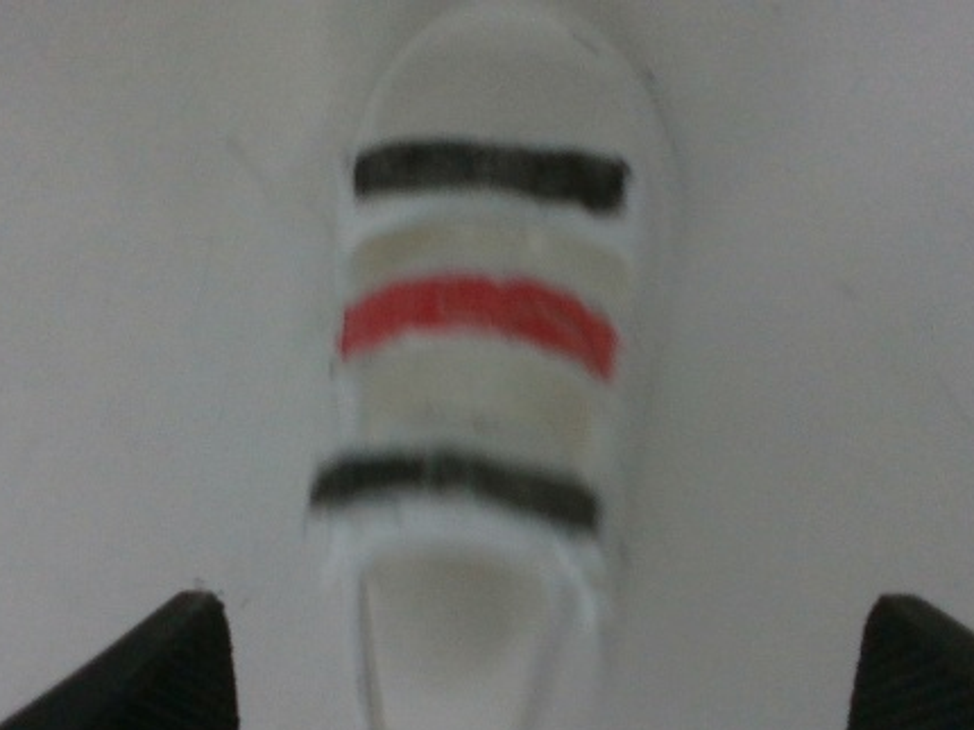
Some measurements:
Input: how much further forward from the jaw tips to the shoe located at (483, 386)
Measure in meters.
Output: 0.055 meters.
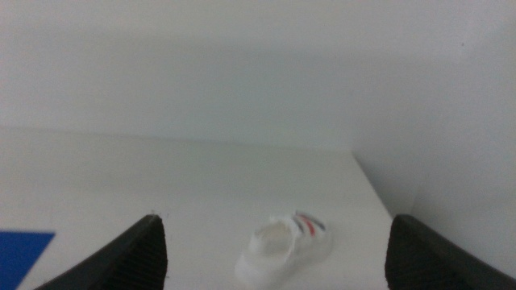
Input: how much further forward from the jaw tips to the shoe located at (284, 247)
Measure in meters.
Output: 0.231 meters.
